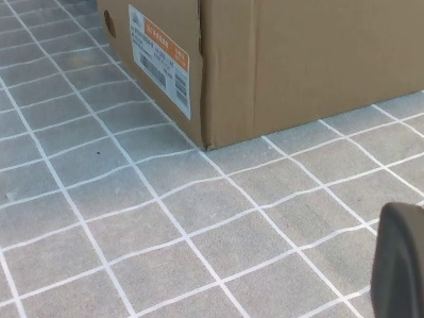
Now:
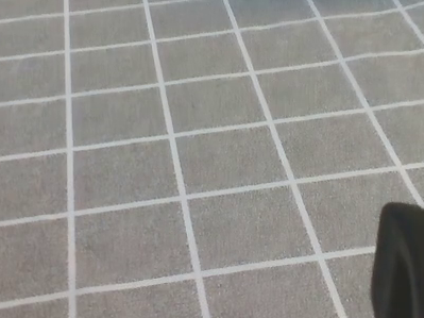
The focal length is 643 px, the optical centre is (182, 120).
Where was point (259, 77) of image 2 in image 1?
[24, 302]
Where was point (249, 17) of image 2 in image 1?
[12, 233]
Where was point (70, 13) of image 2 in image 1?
out of view
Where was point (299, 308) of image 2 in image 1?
out of view
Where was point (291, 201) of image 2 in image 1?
out of view
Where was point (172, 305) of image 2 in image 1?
out of view
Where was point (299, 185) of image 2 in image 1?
out of view
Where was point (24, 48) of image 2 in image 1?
out of view
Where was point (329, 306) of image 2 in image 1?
out of view
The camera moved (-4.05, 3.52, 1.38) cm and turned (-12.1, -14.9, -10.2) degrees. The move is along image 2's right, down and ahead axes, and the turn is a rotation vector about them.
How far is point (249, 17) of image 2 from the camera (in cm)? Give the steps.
Match in image 1: (12, 233)
Lens distortion: small
Without the rotation = (12, 233) rotated by (12.1, 14.9, 10.2) degrees = (179, 79)
Disparity in x = 179 - 249 = -70 px
Pixels from centre = 179 - 182 = -3 px
Depth = (focal length * move right - pixels from centre * move ahead) / disparity = (643 * (-4.05) - (-3) * 1.38) / (-70) = (-2604.15 - (-4.14)) / (-70) = -2600.01 / (-70) = 37.1 cm
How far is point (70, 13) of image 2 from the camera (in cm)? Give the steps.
Match in image 1: out of view, so can't triangulate
Depth by eye: about 39.3 cm
